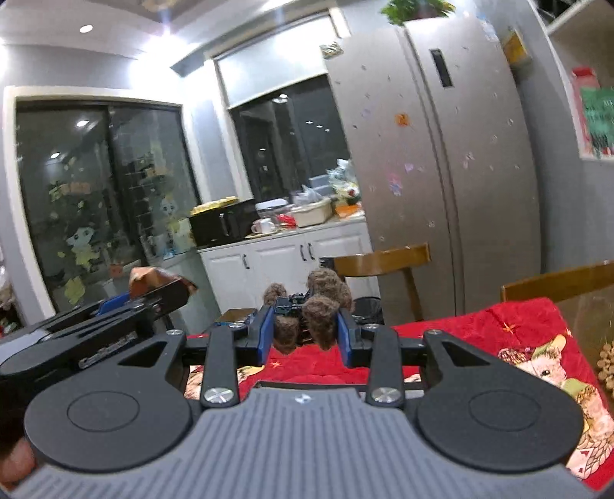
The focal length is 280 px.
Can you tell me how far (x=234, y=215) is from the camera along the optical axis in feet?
6.781

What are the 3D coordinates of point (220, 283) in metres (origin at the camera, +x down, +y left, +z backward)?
(0.318, 0.677, -2.249)

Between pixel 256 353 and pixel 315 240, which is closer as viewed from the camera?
pixel 256 353

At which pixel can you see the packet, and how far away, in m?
(148, 278), 0.169 m

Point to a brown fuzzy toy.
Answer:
(319, 303)

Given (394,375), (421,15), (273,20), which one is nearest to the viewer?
(394,375)

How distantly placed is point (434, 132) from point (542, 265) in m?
0.938

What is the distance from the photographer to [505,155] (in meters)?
1.060

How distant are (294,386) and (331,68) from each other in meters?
1.344

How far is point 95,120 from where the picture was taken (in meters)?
1.463

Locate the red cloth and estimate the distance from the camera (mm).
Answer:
(480,326), 464 mm

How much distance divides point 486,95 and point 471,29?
0.363 meters

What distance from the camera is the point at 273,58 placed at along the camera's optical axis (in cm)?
201.1

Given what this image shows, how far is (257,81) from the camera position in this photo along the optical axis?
2.118 metres

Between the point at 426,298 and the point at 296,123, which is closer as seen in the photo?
the point at 426,298

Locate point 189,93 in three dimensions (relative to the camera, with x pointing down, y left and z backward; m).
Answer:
(-1.420, 1.083, -2.289)

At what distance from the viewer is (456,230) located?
48.78 inches

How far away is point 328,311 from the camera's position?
0.132m

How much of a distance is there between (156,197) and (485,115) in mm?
2245

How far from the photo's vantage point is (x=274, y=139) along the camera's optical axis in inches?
89.80
